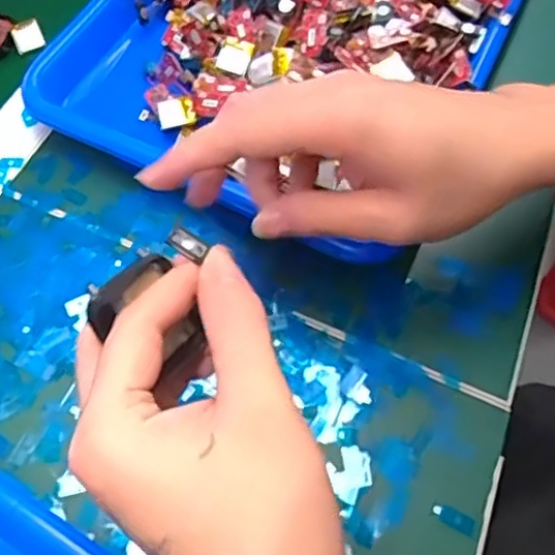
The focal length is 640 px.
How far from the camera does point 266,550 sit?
19.3cm

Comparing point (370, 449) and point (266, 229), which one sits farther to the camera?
point (370, 449)

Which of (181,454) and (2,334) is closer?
(181,454)

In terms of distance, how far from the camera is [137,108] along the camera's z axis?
385 mm

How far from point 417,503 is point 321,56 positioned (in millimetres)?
240

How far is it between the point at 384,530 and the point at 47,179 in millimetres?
261

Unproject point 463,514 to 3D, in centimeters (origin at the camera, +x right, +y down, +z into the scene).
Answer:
(8.1, 10.3, 30.8)

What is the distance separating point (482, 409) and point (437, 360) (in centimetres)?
3.0

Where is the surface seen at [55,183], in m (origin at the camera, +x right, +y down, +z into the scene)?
(-0.134, -0.057, 0.372)

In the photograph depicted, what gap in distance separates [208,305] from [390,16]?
0.775ft

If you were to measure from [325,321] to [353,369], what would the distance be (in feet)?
0.093

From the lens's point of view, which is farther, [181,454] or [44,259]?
[44,259]

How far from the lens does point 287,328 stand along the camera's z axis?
1.111 ft

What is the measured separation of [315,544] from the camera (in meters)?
0.199

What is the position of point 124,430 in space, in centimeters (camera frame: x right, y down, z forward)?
(-4.6, 4.5, 19.5)

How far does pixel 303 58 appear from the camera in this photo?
0.369 meters

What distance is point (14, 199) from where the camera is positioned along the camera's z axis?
14.37 inches

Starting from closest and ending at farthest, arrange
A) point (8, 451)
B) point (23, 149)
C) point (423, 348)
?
point (8, 451) < point (423, 348) < point (23, 149)

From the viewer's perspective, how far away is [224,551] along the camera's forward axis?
0.191 meters

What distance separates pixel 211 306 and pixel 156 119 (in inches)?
7.89

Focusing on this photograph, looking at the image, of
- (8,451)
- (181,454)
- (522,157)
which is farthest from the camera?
(8,451)

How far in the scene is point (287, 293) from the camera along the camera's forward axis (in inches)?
13.67

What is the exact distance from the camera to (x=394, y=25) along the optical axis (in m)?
0.364
